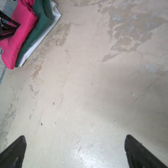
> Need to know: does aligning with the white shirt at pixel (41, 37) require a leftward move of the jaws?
yes
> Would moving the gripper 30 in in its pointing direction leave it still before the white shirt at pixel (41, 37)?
no
